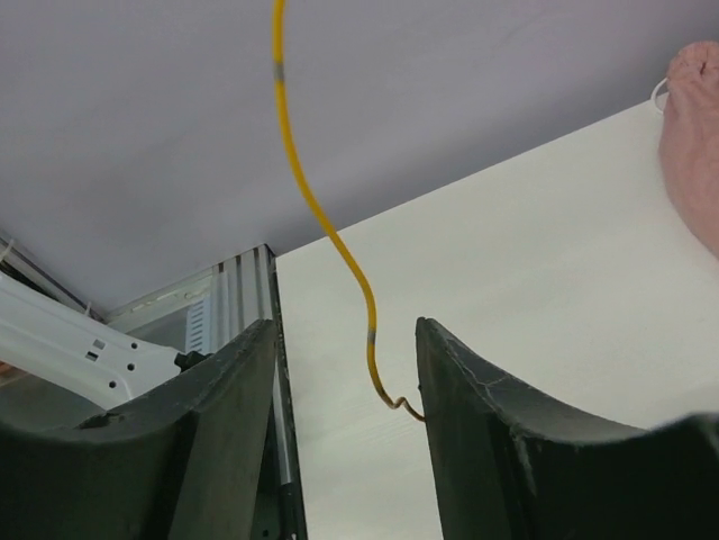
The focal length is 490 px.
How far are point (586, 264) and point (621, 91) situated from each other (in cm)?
31.2

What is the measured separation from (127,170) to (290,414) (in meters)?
0.364

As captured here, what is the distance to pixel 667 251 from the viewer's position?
0.490 meters

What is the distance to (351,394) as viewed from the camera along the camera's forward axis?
512 mm

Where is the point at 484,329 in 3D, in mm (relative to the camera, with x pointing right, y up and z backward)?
(130, -61, -506)

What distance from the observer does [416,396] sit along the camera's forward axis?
1.590 feet

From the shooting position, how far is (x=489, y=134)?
678 millimetres

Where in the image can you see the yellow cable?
(324, 225)

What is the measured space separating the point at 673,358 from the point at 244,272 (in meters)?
0.523

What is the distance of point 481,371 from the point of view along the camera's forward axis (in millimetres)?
99

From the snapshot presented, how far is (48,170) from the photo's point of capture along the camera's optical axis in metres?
0.580

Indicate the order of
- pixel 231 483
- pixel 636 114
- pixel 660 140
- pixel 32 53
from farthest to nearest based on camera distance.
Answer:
1. pixel 636 114
2. pixel 660 140
3. pixel 32 53
4. pixel 231 483

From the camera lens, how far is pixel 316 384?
535 mm

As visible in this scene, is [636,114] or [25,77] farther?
[636,114]

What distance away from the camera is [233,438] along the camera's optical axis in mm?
92

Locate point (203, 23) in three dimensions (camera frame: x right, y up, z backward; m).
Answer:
(-0.164, 0.260, -0.506)

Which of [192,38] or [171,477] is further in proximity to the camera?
[192,38]

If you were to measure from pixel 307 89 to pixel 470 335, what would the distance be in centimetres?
34.3
